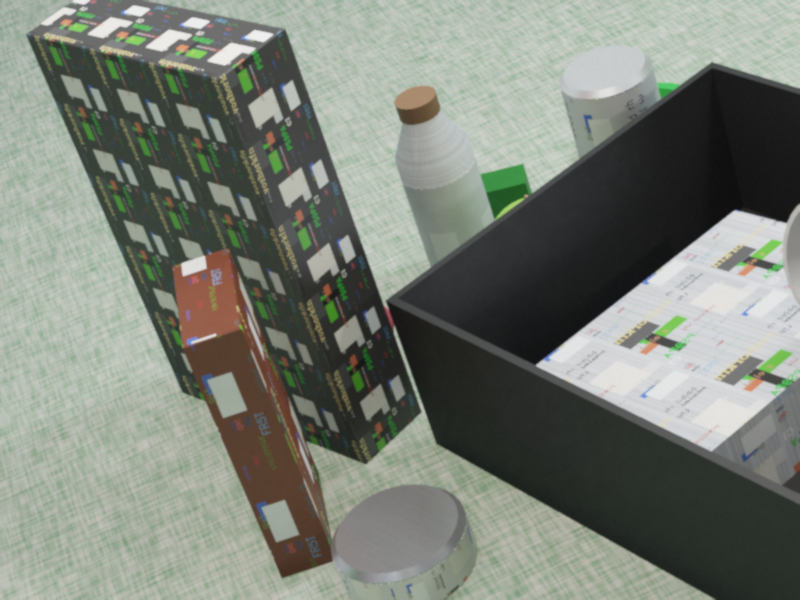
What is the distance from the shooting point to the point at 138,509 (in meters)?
1.398

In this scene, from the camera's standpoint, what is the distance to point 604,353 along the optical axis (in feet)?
4.234

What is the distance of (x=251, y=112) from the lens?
4.015 ft

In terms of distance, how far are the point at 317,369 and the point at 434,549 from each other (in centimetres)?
16.3

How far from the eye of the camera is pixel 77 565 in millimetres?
1368

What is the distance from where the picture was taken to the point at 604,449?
1181 mm

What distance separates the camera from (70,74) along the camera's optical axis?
51.84 inches

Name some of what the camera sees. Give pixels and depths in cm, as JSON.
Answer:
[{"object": "bottle", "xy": [438, 174], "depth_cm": 144.6}, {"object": "box", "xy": [252, 411], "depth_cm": 122.7}]

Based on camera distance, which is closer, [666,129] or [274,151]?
[274,151]

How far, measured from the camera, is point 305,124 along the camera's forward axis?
1.257 meters

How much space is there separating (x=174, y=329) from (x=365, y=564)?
280mm

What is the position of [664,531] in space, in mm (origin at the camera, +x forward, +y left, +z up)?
(1181, -150, -131)

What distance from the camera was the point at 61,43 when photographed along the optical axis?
1.300m

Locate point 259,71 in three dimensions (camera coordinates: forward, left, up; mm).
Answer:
(1221, 82, 134)

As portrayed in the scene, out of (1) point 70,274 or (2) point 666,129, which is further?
(1) point 70,274

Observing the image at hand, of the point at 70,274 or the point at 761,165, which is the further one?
the point at 70,274

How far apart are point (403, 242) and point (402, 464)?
0.855 ft

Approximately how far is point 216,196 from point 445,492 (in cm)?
23.0
